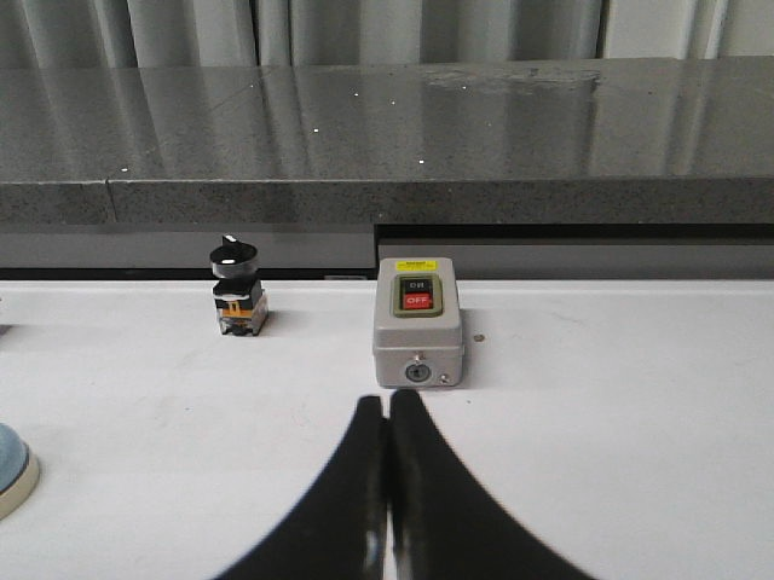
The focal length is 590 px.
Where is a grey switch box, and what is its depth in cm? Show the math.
Pixel: (417, 325)
Endpoints: (374, 322), (460, 322)
Apparent span = 460 - 374 = 86 px
Physical span ≈ 5.5 cm
Distance = focal length * physical span / apparent span = 590 * 5.5 / 86 = 37.7 cm
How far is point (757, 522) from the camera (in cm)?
30.0
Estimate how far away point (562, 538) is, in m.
0.29
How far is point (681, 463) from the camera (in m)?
0.34
